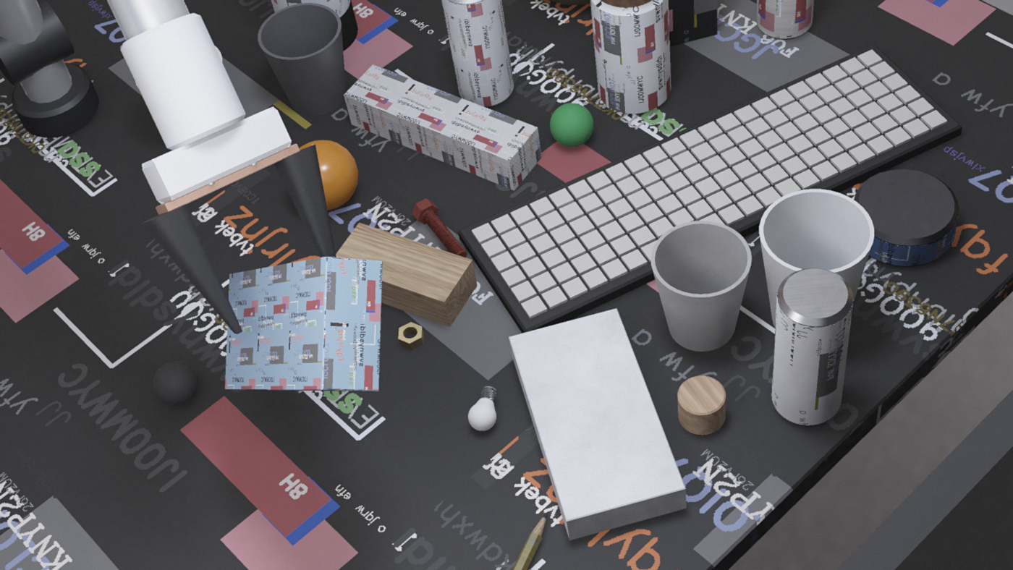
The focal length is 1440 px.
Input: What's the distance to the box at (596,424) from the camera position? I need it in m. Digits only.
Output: 1.10
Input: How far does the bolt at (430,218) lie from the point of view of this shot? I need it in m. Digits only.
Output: 1.27
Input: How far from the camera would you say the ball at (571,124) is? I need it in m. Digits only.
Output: 1.29
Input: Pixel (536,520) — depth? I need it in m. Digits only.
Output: 1.08
